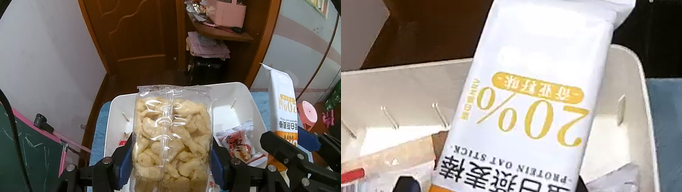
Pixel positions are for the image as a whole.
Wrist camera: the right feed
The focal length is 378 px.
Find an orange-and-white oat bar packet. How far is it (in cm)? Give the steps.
Pixel: (519, 156)
Edge pixels: (448, 136), (579, 171)
Size in pixels = √((579 − 448)² + (171 − 136)²) = 136 px
Physical size ≈ 4.1 cm
Distance = focal length × physical size ÷ size in pixels = 378 × 4.1 ÷ 136 = 11.4 cm
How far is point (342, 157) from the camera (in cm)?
38.8
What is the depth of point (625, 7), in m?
0.12
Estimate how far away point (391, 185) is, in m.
0.29
